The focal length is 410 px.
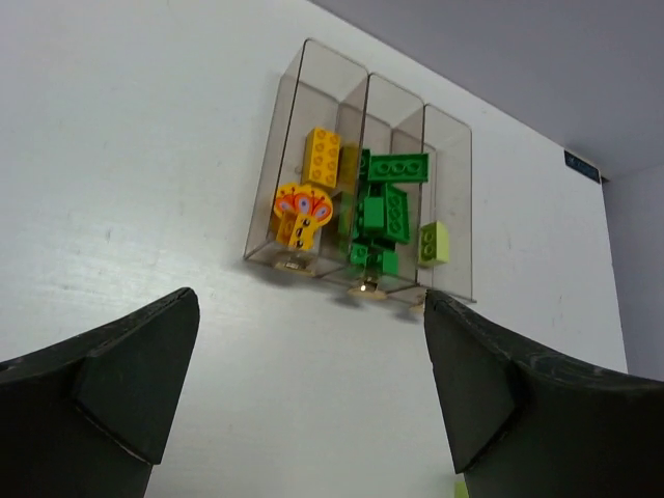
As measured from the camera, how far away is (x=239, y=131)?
41.5cm

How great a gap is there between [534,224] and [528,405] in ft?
2.066

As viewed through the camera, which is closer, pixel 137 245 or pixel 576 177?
pixel 137 245

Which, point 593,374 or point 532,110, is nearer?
point 593,374

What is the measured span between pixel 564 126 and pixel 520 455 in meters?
0.750

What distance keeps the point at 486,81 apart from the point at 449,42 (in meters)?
0.098

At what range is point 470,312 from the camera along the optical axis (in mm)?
117

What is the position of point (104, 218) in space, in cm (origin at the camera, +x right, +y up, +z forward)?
(-18.2, 2.9, 33.5)

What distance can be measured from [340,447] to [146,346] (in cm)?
32.9

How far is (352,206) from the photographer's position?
0.386m

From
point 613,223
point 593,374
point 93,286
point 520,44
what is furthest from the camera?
point 613,223

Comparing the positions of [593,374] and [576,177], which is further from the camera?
[576,177]

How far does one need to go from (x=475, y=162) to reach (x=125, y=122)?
46.2 cm

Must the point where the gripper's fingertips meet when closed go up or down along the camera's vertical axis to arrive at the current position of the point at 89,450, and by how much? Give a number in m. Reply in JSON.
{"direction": "down", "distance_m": 0.024}

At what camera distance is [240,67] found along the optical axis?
433mm

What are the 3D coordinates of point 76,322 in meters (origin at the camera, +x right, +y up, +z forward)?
(-0.189, -0.053, 0.308)

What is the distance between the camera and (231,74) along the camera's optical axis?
0.426 m

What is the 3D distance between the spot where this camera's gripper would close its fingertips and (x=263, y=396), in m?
0.246

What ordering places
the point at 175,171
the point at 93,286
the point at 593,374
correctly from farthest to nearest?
the point at 175,171, the point at 93,286, the point at 593,374

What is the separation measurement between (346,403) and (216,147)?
28.1 cm

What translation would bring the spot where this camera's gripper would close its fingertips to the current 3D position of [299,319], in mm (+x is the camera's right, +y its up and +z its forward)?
(-19, -48, 249)

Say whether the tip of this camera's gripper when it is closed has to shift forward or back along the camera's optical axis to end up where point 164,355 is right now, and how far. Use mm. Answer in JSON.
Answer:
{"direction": "back", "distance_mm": 30}

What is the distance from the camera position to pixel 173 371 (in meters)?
0.126

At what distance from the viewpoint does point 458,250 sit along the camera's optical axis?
1.540 ft

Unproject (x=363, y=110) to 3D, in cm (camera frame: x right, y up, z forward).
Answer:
(4.1, 14.8, 42.2)

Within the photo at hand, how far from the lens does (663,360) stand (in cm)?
66.7

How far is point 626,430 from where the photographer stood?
50 millimetres
